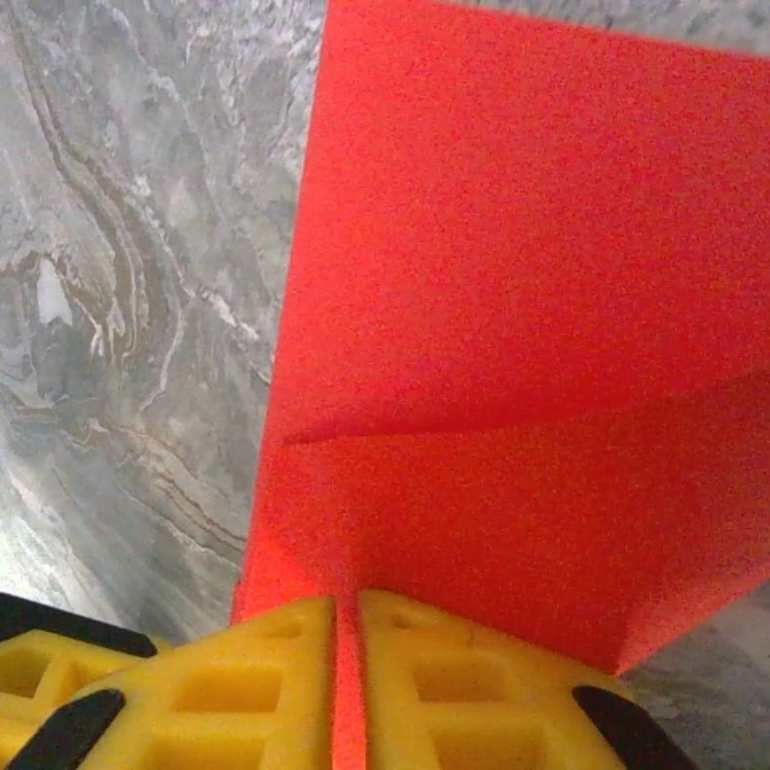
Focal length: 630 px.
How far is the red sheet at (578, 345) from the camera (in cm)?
6.5
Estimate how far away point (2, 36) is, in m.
0.16
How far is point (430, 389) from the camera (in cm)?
7.8
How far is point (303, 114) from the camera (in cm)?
8.9
